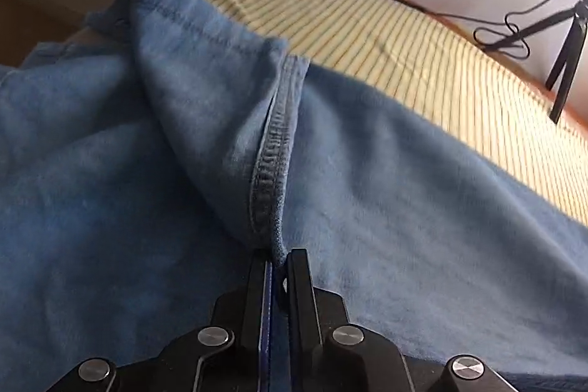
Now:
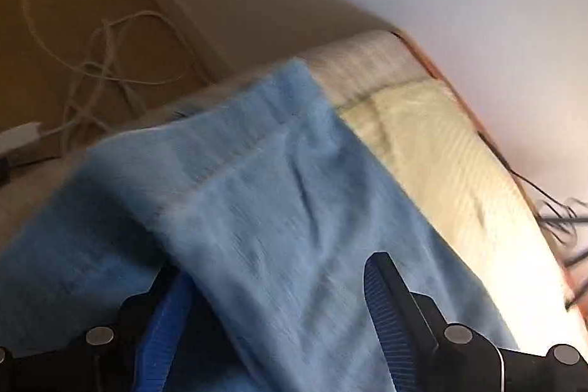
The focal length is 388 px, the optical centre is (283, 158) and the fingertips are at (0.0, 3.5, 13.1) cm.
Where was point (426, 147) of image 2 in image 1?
[296, 13]
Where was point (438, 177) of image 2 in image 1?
[317, 32]
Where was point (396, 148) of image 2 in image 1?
[250, 18]
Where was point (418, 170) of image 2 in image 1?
[285, 31]
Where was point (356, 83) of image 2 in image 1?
out of view
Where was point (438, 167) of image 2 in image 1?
[315, 25]
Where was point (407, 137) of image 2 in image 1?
[267, 10]
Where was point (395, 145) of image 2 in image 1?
[248, 16]
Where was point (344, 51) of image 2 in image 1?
out of view
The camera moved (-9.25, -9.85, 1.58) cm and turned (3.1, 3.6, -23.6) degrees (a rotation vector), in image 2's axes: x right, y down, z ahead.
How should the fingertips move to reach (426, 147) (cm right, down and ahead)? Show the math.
Same point in image 1: (296, 13)
Lens distortion: small
Without the rotation = (296, 13) rotated by (-3.1, -3.6, 23.6) degrees = (324, 48)
Parallax in x = 324 - 426 = -102 px
Pixels from centre = 324 - 283 = 41 px
Depth = (focal length · move right - pixels from centre · move ahead) / parallax = (388 · (-9.25) - 41 · 1.58) / (-102) = (-3589 - 64.78) / (-102) = -3653.78 / (-102) = 35.8 cm
Right of the camera ≈ 13.8 cm
Down from the camera ≈ -1.0 cm
From the fingertips = (right, down, depth) - fingertips = (13.8, -1.0, 35.8) - (0.0, 3.5, 13.1) = (13.8, -4.5, 22.7) cm
Would the fingertips close on that exact spot? no
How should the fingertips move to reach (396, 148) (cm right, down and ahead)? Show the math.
Same point in image 1: (250, 18)
Lens distortion: small
Without the rotation = (250, 18) rotated by (-3.1, -3.6, 23.6) degrees = (281, 34)
Parallax in x = 281 - 396 = -115 px
Pixels from centre = 281 - 283 = -2 px
Depth = (focal length · move right - pixels from centre · move ahead) / parallax = (388 · (-9.25) - (-2) · 1.58) / (-115) = (-3589 - (-3.16)) / (-115) = -3585.84 / (-115) = 31.2 cm
Right of the camera ≈ 9.3 cm
Down from the camera ≈ -0.8 cm
From the fingertips = (right, down, depth) - fingertips = (9.3, -0.8, 31.2) - (0.0, 3.5, 13.1) = (9.3, -4.3, 18.1) cm
Would the fingertips close on that exact spot? no
